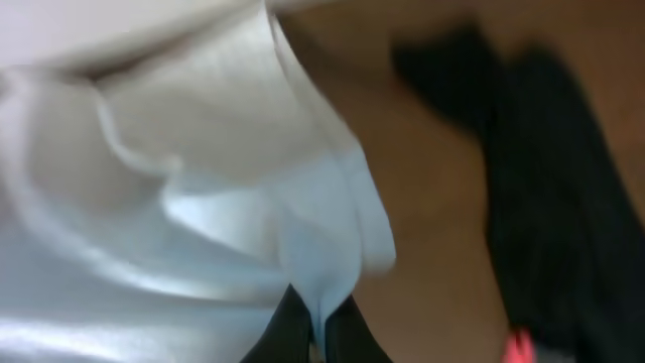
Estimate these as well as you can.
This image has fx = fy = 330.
depth of the spot at x=180, y=229
Reply in plain English.
In camera coordinates, the spot at x=180, y=229 has a depth of 33.6 cm.

What depth does the camera see the spot at x=53, y=268 at? Reply in plain English.
The spot at x=53, y=268 appears at a camera distance of 34.5 cm.

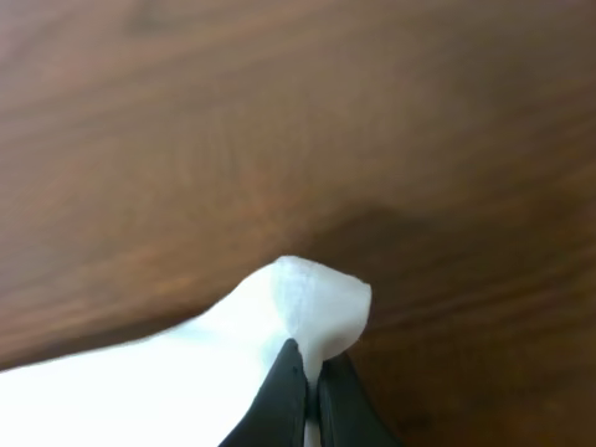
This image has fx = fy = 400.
depth of the spot at x=371, y=311
Reply in plain English.
In camera coordinates, the spot at x=371, y=311 has a depth of 12.5 cm.

What depth does the camera see the spot at x=34, y=77 at? Reply in plain English.
The spot at x=34, y=77 appears at a camera distance of 22.3 cm.

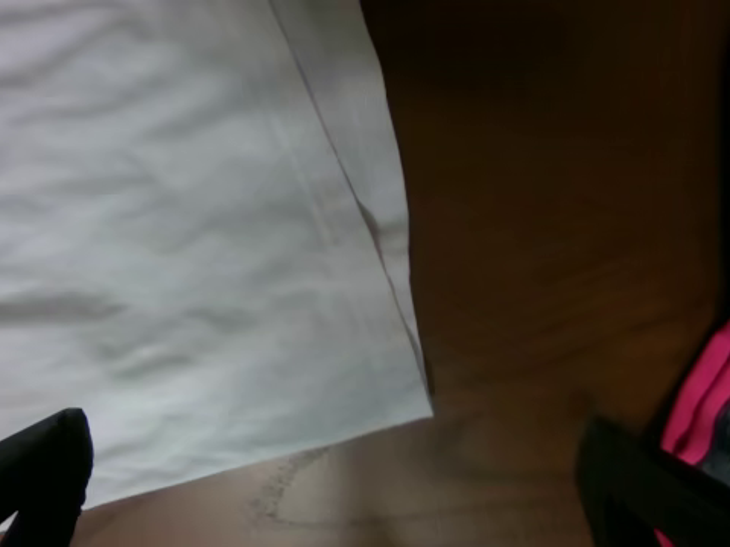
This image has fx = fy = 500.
depth of the spot at x=355, y=406
Reply in plain English.
In camera coordinates, the spot at x=355, y=406 has a depth of 24.4 cm.

What depth does the camera see the spot at x=622, y=29 at? Reply in plain English.
The spot at x=622, y=29 appears at a camera distance of 21.7 cm.

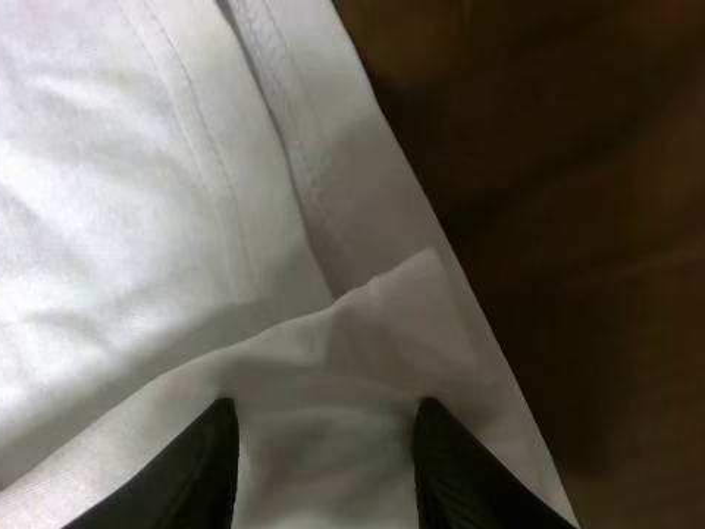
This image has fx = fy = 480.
depth of the spot at x=663, y=88
Reply in plain English.
In camera coordinates, the spot at x=663, y=88 has a depth of 9.2 cm.

What depth does the camera see the spot at x=93, y=457 at? Reply in plain English.
The spot at x=93, y=457 appears at a camera distance of 10.8 cm.

